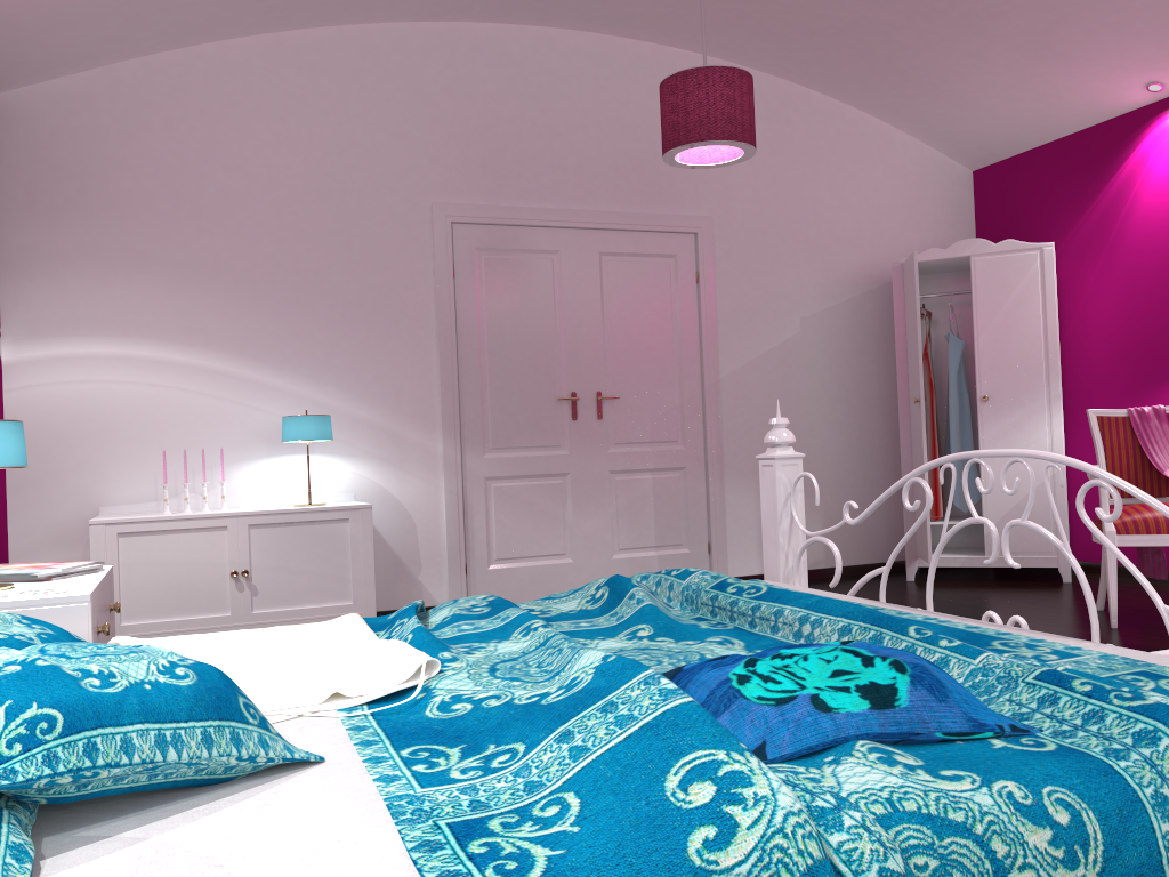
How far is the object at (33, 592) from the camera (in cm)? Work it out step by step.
Endpoints: (15, 591), (54, 591)
True size ≈ 9.1 cm
Size in the image = 54 - 15 = 39 px
Focal length ≈ 1010 px
Distance = focal length · true size / size in the image = 1010 · 9.1 / 39 = 235.7 cm
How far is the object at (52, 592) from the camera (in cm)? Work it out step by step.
Endpoints: (32, 594), (68, 592)
True size ≈ 8.3 cm
Size in the image = √((68 - 32)² + (594 - 592)²) = 36 px
Distance = focal length · true size / size in the image = 1010 · 8.3 / 36 = 232.9 cm
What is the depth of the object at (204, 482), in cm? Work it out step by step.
Endpoints: (203, 448), (203, 512)
True size ≈ 28.2 cm
Size in the image = 512 - 448 = 64 px
Distance = focal length · true size / size in the image = 1010 · 28.2 / 64 = 445.0 cm
